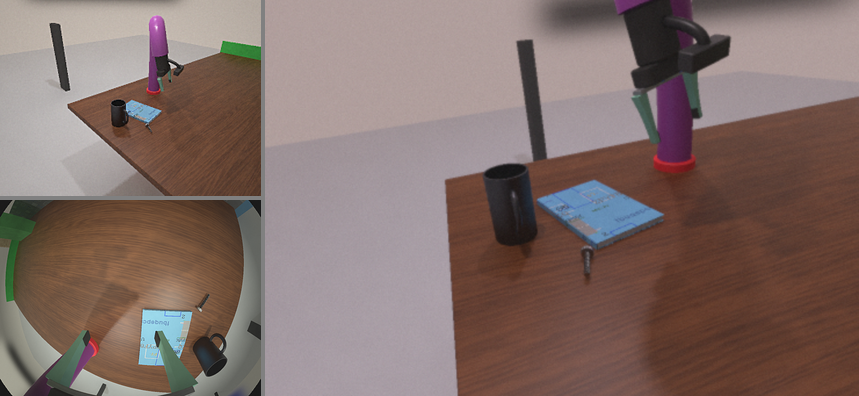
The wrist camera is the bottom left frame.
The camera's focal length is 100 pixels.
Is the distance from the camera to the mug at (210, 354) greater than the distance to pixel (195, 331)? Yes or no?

no

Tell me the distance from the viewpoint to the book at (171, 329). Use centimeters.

23.2 cm

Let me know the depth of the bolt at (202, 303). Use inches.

8.0 in

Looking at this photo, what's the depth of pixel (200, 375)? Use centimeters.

87.6 cm

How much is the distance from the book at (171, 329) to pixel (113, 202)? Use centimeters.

45.7 cm

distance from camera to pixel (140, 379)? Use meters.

0.297 m

